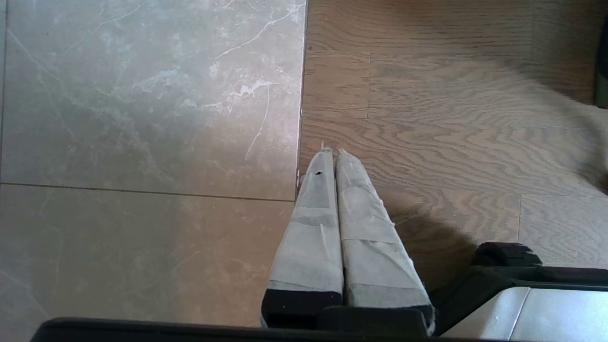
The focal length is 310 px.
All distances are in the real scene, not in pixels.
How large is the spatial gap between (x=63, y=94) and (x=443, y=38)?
0.76 meters

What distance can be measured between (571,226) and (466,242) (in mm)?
203

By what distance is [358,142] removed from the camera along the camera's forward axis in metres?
0.59

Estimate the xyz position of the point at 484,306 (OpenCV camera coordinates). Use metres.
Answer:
(0.198, 0.147, 0.343)

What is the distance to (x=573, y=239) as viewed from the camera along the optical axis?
59.2 cm

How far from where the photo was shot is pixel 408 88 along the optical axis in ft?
1.94

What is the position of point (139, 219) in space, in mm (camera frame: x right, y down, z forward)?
(-337, 85, 597)

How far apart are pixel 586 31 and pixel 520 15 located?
0.12 m

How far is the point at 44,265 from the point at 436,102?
859 mm

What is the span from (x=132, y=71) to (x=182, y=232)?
334 mm

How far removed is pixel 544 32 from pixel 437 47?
20.5 centimetres

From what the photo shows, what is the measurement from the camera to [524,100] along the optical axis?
586 millimetres

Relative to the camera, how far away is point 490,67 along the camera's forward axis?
23.07 inches

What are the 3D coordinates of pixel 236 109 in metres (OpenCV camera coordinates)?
(-0.143, -0.132, 0.594)

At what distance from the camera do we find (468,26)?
0.59 metres

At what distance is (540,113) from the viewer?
586mm

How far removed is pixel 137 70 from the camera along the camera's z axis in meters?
0.59

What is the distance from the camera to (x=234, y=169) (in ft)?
1.94
